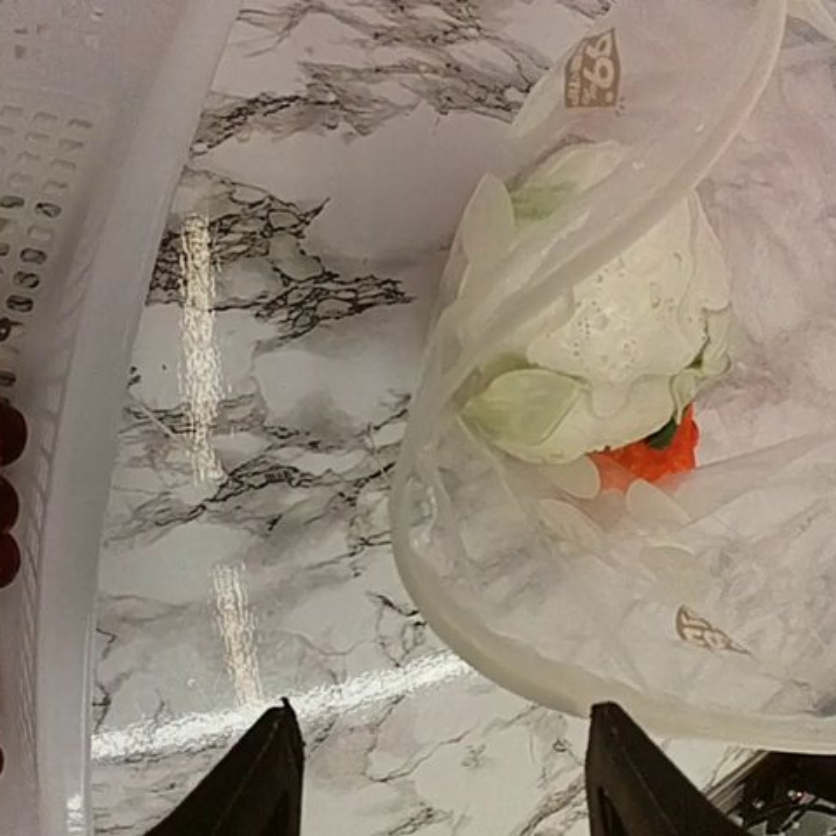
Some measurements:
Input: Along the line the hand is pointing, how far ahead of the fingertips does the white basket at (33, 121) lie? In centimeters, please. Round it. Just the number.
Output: 15
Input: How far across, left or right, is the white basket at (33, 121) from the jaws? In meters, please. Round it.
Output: 0.17 to the left
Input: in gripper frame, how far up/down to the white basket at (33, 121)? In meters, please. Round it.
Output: 0.13 up
